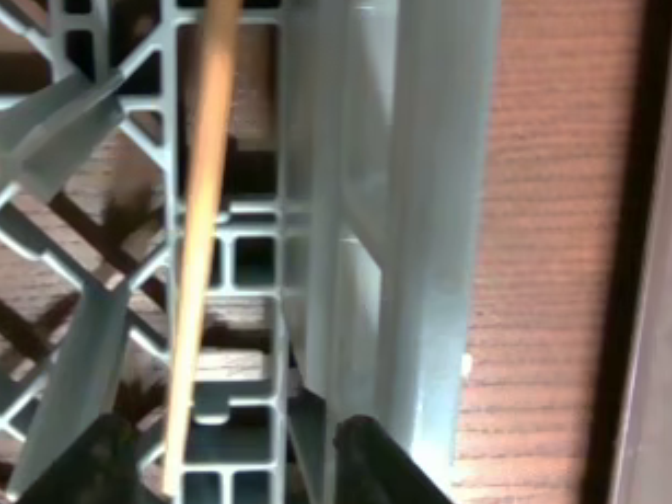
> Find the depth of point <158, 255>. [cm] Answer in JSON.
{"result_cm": 17}
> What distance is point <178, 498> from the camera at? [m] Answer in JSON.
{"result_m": 0.19}
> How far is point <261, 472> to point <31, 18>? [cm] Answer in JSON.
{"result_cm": 13}
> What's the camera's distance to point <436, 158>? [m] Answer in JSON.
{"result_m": 0.09}
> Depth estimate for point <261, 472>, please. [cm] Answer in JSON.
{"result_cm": 20}
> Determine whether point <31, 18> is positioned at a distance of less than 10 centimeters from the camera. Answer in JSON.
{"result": false}
